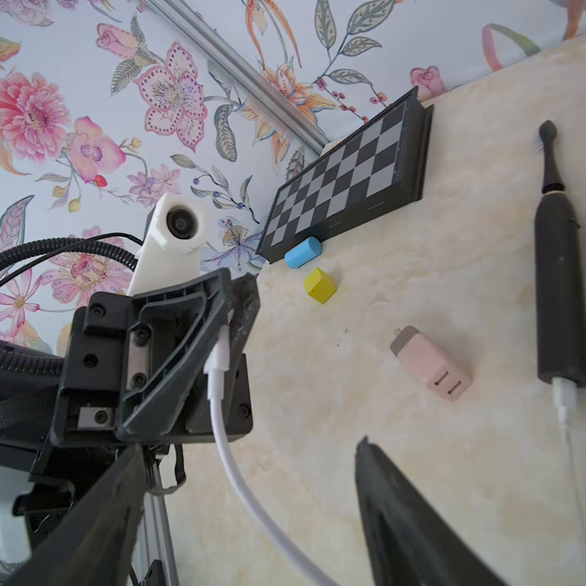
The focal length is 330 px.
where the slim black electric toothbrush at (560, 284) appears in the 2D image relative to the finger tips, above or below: Above
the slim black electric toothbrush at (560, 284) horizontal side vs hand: Right
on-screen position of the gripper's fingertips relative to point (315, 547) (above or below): Above
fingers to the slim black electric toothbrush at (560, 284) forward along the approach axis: 13.0 centimeters
